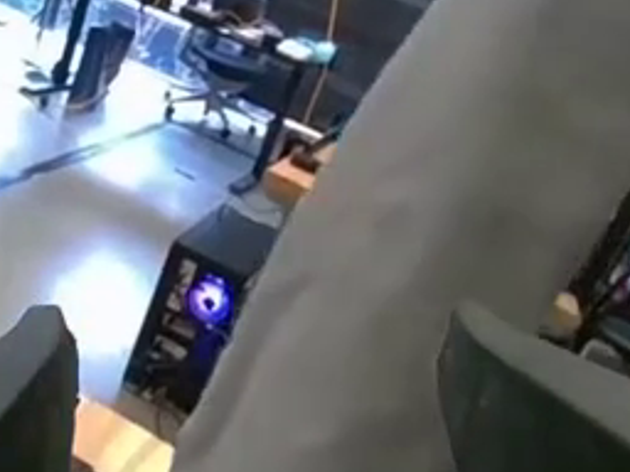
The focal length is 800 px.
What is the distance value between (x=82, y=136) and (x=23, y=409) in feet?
13.759

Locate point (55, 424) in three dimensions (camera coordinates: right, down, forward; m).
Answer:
(-0.029, 0.021, 0.087)

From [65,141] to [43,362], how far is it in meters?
3.983

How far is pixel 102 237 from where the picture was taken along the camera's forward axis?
3.101 m

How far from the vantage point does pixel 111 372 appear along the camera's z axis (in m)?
2.354

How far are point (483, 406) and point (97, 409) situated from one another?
2.658 feet

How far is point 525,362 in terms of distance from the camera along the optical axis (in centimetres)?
9.0

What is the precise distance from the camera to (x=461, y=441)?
0.335 ft

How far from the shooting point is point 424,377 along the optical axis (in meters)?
0.196

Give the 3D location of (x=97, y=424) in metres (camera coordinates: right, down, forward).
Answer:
(-0.230, 0.199, 0.820)

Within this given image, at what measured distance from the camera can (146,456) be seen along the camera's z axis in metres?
0.811

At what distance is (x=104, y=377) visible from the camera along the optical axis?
231.2cm

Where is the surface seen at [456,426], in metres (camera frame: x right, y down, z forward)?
(0.017, 0.023, 0.103)

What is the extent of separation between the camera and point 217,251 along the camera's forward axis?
2.295 m

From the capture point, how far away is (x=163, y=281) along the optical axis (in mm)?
2295
